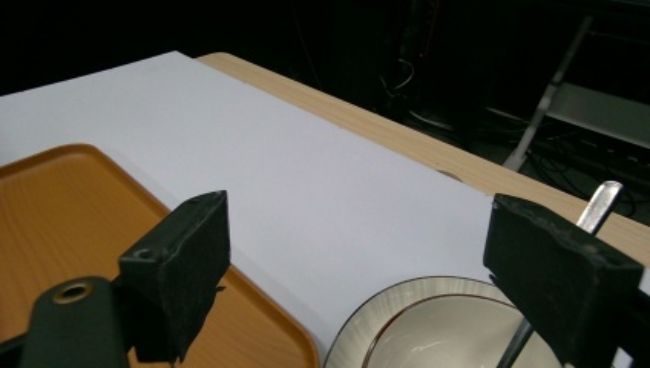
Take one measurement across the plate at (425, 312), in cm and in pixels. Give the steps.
Physical size ~ 9.9 cm
Edges: (345, 322), (518, 322)
Apparent size = 518 - 345 = 173 px
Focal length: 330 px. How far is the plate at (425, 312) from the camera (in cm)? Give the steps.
Distance from the camera = focal length * physical size / apparent size = 330 * 9.9 / 173 = 18.9 cm
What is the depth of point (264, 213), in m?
0.324
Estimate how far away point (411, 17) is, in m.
1.597
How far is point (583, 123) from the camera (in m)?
1.347
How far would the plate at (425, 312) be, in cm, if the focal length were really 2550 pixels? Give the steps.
Distance from the camera = focal length * physical size / apparent size = 2550 * 9.9 / 173 = 145.9 cm
